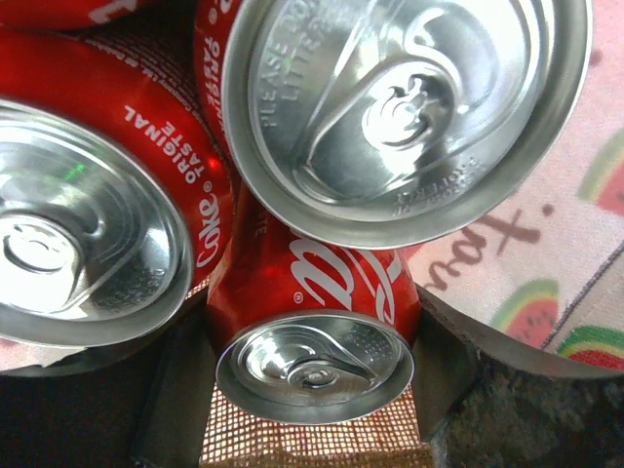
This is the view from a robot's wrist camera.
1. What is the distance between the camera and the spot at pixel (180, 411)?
0.085m
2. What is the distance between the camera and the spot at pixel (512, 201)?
0.112m
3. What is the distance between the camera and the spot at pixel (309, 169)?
0.061m
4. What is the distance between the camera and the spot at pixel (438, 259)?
0.144m
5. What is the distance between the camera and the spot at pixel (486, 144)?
0.062m
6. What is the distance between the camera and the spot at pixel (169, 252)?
0.069m
